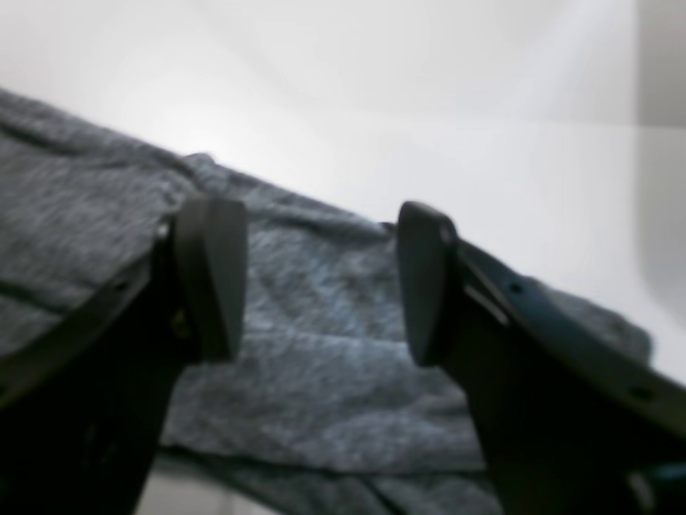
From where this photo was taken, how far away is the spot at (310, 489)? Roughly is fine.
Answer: About 166mm.
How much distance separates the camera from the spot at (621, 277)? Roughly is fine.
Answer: About 242mm.
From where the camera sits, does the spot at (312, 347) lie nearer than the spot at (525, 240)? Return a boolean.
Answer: True
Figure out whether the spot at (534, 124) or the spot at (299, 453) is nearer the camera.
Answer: The spot at (299, 453).
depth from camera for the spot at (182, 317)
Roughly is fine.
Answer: About 83mm.
